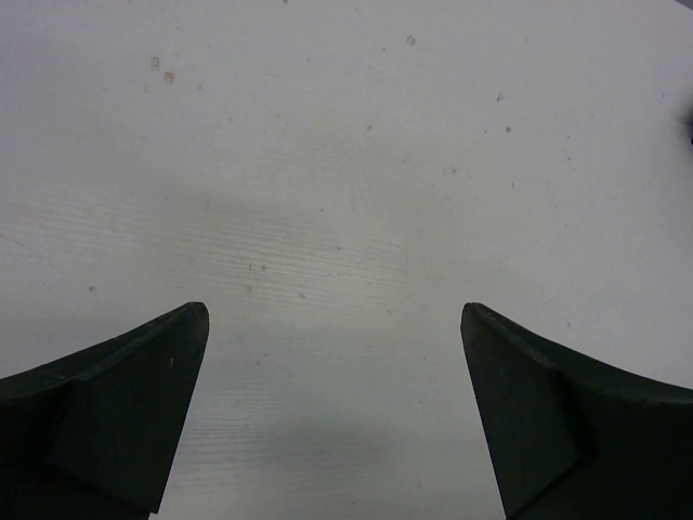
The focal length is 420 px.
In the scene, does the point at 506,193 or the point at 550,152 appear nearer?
the point at 506,193

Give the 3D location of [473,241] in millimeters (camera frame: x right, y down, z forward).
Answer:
(96, -18, 336)

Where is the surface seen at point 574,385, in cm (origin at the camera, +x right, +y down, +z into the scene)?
(3.8, 2.1, 7.2)

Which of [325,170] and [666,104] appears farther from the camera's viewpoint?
[666,104]

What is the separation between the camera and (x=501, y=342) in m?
0.10

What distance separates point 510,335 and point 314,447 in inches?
8.04

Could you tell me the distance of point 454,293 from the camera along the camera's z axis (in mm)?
323

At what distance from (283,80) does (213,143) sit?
66mm

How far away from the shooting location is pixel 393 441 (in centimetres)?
29.1

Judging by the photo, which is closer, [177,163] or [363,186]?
[177,163]

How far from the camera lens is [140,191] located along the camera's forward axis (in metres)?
0.24

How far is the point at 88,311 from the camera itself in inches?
9.00

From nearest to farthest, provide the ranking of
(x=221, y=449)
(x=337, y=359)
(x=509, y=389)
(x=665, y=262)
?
1. (x=509, y=389)
2. (x=221, y=449)
3. (x=337, y=359)
4. (x=665, y=262)

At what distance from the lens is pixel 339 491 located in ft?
0.89

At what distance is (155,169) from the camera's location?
0.25 m

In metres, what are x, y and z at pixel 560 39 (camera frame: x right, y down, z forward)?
(0.197, -0.213, 0.398)

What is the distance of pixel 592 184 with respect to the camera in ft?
1.31

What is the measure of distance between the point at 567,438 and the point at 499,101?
0.35 m

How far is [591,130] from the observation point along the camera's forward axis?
0.40 meters

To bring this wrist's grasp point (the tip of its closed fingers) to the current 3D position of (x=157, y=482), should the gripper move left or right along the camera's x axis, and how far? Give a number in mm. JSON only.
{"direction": "left", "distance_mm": 47}

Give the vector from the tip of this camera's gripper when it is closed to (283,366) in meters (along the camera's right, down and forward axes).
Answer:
(-0.036, 0.041, 0.119)

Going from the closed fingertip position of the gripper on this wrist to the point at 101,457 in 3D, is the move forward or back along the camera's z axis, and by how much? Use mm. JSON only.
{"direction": "back", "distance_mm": 53}

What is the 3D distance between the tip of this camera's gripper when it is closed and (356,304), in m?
0.14

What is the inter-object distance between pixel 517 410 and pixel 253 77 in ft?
0.86

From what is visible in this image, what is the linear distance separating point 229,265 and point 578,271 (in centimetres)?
30.5

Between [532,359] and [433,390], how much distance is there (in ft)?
0.76

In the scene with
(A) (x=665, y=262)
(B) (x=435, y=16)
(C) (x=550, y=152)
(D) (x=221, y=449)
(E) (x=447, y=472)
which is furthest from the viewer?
(A) (x=665, y=262)
